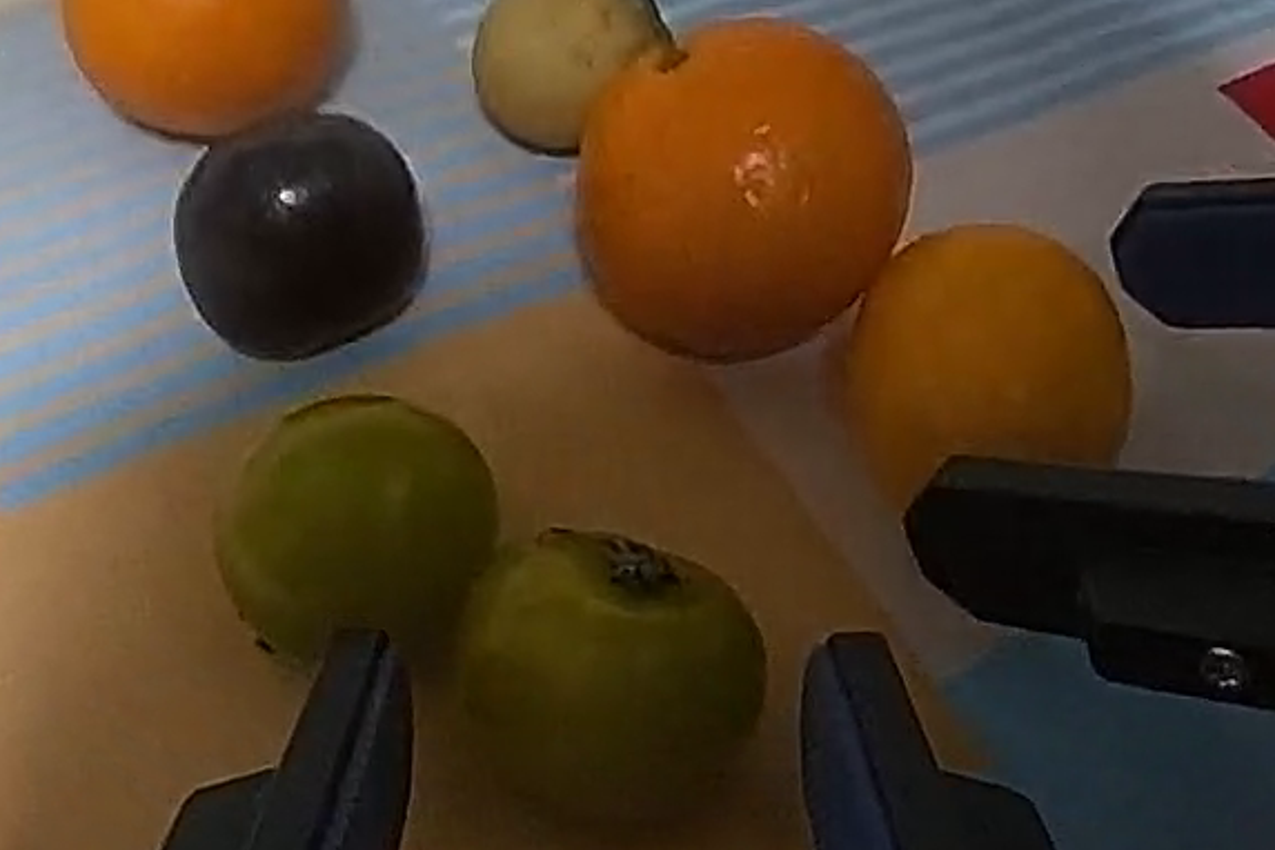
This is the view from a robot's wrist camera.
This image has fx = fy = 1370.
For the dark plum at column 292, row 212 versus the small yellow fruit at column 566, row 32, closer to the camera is the dark plum.
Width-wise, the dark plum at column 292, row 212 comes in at 3.0 centimeters.
